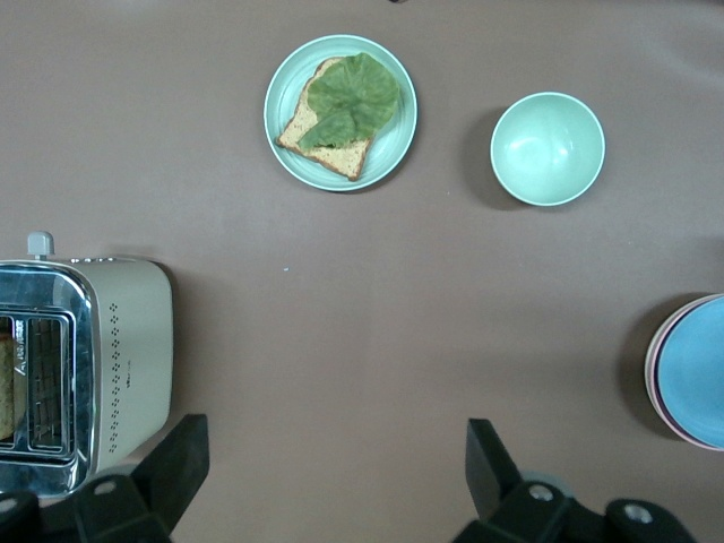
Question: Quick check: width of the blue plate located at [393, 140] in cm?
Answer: 20.0 centimeters

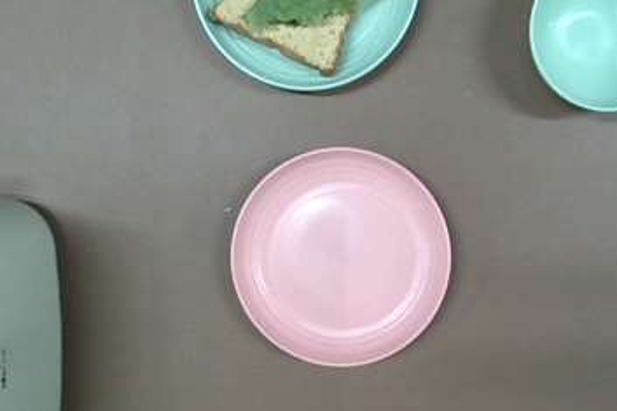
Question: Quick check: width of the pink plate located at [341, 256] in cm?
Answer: 20.0 centimeters

